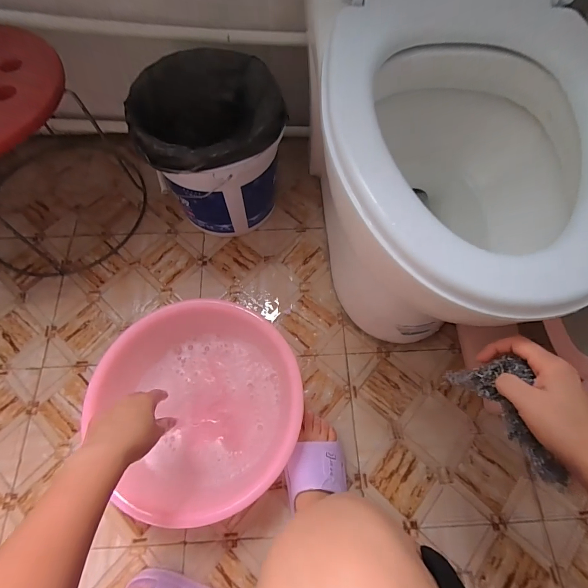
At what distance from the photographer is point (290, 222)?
0.796 meters

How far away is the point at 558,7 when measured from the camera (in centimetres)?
43.9

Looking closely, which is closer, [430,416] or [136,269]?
[430,416]

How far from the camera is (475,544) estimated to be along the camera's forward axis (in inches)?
22.02

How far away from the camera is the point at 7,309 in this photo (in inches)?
27.74

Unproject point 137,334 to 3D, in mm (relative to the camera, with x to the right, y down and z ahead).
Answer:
(-270, 71, 589)

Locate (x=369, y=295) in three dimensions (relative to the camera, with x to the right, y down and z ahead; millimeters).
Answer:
(136, 2, 612)

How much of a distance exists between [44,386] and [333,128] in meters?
0.690

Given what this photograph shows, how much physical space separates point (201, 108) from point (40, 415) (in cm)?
66.0

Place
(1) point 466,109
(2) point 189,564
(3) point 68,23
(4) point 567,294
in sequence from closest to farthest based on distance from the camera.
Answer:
(4) point 567,294 → (1) point 466,109 → (2) point 189,564 → (3) point 68,23

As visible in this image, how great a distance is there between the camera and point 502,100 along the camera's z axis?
0.464m

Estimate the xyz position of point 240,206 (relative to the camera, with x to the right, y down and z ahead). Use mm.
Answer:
(-107, -174, 676)

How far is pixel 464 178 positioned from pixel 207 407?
0.588 metres

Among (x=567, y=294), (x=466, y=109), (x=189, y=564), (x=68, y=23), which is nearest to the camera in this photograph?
(x=567, y=294)

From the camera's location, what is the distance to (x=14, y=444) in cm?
60.5

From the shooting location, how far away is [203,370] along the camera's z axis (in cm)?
64.8

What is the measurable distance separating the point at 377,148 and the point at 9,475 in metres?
0.775

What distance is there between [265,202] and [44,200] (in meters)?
0.528

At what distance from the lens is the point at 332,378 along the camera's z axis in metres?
0.666

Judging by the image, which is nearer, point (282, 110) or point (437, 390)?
point (282, 110)

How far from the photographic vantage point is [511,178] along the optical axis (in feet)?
1.603

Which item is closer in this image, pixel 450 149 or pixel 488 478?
pixel 450 149

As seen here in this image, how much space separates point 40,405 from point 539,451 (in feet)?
2.523
